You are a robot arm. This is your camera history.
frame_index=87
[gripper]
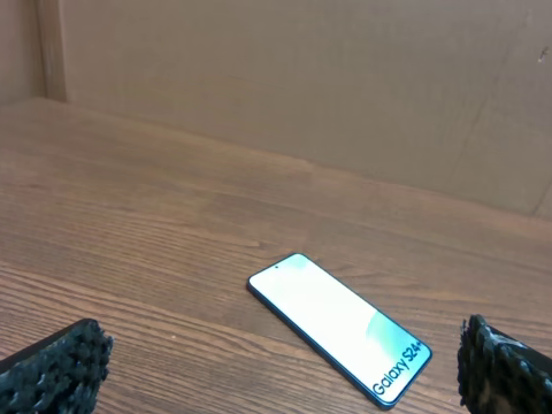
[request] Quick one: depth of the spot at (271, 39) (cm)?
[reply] 55.0 cm
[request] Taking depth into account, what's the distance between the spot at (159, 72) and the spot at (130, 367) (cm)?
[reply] 48.6 cm
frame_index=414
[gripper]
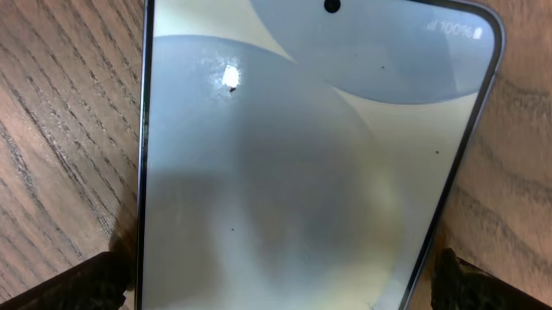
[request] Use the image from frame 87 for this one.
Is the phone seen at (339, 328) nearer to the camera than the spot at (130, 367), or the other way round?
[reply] the spot at (130, 367)
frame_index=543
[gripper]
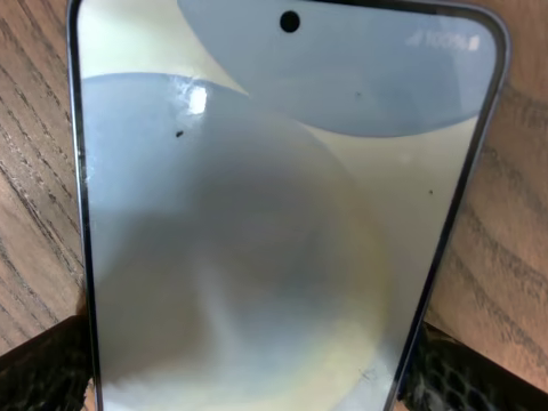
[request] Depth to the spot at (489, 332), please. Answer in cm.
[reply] 10.0 cm
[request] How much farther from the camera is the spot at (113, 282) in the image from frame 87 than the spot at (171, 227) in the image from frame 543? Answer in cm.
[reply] 25.5 cm
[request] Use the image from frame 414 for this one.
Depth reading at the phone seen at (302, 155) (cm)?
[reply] 8.1 cm
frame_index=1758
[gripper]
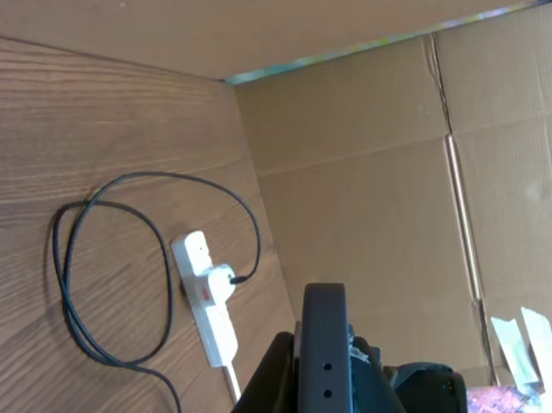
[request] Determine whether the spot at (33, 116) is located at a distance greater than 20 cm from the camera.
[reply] yes
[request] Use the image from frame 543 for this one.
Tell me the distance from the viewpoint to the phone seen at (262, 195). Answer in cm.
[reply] 7.1 cm
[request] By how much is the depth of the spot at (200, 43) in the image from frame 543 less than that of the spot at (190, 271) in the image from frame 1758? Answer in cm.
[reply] 56.4 cm
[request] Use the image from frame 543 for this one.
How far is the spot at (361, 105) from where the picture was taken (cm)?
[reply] 6.6 cm
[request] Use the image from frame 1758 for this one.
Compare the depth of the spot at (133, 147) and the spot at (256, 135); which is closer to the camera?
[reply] the spot at (133, 147)
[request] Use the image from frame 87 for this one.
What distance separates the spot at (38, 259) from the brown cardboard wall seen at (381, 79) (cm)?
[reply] 48.1 cm
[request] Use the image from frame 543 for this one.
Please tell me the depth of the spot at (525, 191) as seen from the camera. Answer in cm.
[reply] 8.6 cm
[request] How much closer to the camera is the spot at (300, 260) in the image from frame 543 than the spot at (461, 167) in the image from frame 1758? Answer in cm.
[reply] 78.5 cm
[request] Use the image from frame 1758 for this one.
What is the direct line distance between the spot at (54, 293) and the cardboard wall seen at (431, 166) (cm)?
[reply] 72.7 cm
